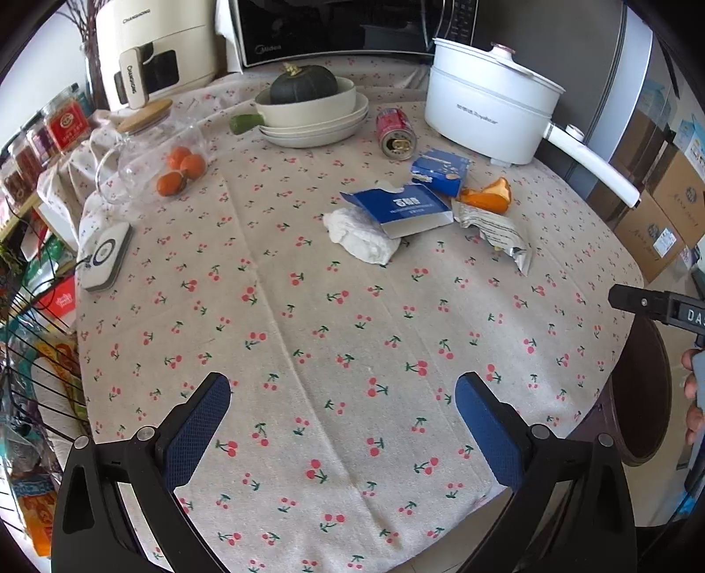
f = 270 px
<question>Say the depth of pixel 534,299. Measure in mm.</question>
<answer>Pixel 534,299 sits about 214 mm away.</answer>
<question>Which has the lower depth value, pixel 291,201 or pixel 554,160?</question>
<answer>Pixel 291,201 is closer to the camera.</answer>
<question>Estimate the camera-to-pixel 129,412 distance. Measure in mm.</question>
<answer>I'd say 162 mm.</answer>
